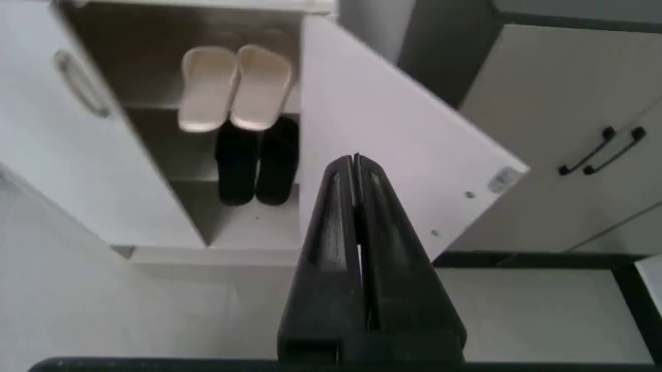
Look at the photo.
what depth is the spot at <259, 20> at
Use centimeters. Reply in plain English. It's about 62 cm away.
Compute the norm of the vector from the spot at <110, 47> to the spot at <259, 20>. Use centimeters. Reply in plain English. roughly 27 cm
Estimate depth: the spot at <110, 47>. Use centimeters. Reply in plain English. I'd say 61 cm.
